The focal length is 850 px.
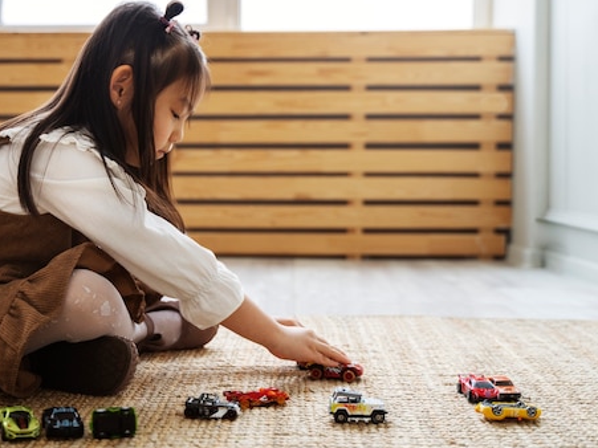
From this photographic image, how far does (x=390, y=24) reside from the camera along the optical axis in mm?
3891

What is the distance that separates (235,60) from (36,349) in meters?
2.43

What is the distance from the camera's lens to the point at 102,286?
4.30ft

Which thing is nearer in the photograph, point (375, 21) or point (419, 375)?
point (419, 375)

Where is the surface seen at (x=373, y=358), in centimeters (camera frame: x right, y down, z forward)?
(14, 26, 163)

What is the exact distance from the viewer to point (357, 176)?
3628 millimetres

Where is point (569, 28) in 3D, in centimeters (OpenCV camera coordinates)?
(96, -70, 309)

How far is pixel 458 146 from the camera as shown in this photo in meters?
3.66

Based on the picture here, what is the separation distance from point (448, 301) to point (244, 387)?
1.18m

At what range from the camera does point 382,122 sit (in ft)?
11.8

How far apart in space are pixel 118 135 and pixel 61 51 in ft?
7.87

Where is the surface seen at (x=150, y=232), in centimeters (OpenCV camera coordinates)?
(-22, 1, 126)

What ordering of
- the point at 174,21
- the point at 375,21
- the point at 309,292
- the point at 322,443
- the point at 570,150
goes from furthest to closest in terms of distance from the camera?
the point at 375,21, the point at 570,150, the point at 309,292, the point at 174,21, the point at 322,443

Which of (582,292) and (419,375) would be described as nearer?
(419,375)

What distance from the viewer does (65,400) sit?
4.22 feet

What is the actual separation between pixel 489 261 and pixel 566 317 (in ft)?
4.51

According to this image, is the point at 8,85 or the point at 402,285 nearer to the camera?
the point at 402,285

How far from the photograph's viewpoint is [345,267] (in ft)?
11.0

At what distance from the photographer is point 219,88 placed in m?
3.59

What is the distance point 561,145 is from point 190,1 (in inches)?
68.2

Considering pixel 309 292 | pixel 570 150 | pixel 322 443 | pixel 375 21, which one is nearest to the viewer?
pixel 322 443

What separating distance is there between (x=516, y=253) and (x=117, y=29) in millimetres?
2476

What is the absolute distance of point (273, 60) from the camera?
142 inches
